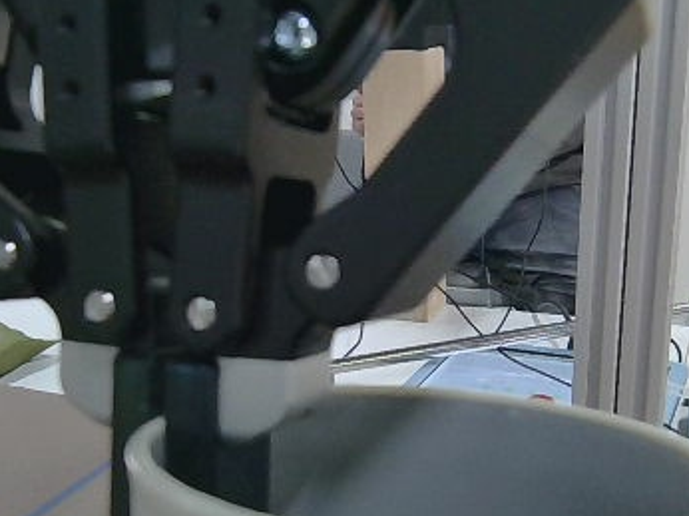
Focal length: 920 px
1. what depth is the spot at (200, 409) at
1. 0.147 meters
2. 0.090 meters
1
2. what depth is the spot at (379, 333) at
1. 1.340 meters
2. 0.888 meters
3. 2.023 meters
1
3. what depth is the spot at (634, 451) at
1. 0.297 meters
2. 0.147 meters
2
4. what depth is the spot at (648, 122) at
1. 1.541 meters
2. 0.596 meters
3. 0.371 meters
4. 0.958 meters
2
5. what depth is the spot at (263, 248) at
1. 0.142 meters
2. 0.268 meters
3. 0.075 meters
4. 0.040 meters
1
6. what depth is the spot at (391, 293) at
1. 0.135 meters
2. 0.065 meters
1
